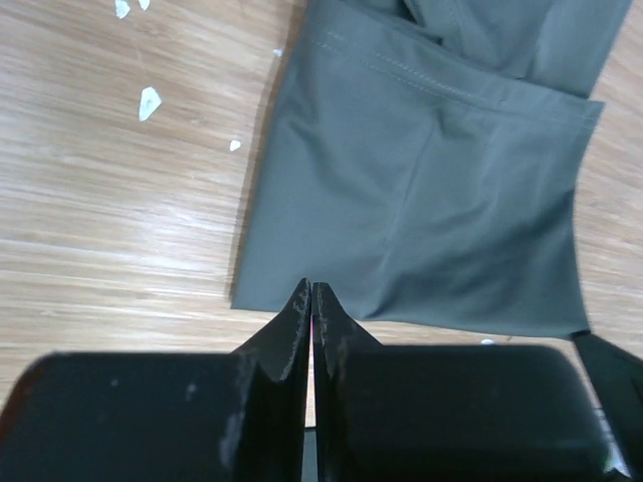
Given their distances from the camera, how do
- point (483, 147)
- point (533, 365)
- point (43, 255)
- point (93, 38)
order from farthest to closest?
point (483, 147), point (43, 255), point (93, 38), point (533, 365)

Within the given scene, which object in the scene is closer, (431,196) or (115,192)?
(115,192)

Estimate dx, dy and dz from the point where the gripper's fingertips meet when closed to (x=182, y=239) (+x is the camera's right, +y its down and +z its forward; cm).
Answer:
(-7.8, -2.0, 7.9)

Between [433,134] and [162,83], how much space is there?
0.548ft

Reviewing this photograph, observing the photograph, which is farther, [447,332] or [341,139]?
[447,332]

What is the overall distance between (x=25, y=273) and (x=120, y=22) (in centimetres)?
13.6

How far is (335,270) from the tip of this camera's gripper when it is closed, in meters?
0.126

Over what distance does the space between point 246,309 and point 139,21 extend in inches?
6.77

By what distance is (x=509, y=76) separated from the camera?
0.264m

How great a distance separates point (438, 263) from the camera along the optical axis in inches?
12.02

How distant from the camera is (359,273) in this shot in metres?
0.284

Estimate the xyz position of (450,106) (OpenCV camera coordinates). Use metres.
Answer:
(0.084, -0.089, 0.257)

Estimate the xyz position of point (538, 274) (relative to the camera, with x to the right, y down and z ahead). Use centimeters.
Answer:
(18.2, 2.7, 33.1)

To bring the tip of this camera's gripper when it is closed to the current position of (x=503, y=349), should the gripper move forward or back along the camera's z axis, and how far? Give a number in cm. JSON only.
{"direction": "back", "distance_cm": 11.4}

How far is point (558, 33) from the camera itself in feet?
0.868

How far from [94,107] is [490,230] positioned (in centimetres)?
28.0

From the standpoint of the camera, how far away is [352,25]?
21.5 centimetres

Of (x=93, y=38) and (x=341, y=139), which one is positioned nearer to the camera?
(x=93, y=38)

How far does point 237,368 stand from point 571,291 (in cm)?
37.9

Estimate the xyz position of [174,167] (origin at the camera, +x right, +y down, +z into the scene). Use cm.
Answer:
(-8.0, -4.1, 21.1)

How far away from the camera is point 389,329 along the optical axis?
0.318m

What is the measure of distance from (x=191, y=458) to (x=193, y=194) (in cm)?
20.6

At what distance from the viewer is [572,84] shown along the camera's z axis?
0.941ft

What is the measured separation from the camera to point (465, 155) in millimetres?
277

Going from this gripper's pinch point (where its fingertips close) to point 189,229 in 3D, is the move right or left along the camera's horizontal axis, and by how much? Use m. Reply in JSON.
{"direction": "left", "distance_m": 0.074}

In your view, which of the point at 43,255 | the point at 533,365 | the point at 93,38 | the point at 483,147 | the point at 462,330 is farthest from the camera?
the point at 462,330

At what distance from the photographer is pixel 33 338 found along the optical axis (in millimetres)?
220
